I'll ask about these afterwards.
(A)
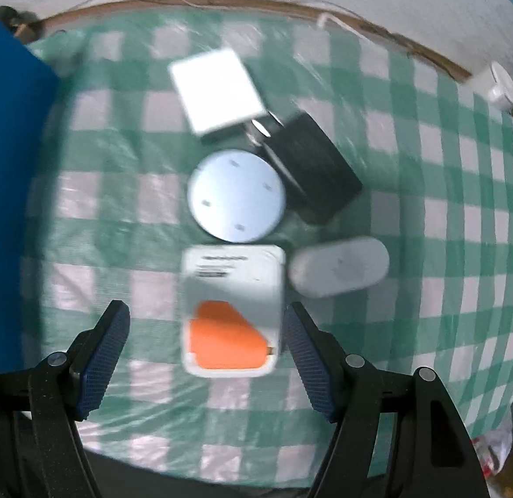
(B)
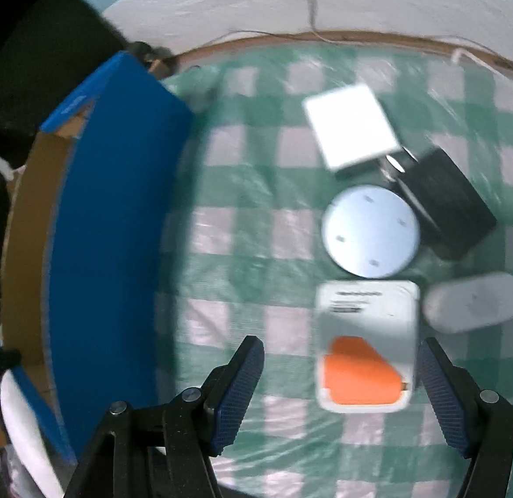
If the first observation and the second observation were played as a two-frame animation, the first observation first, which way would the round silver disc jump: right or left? Right.
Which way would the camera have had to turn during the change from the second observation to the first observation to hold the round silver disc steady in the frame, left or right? Left.
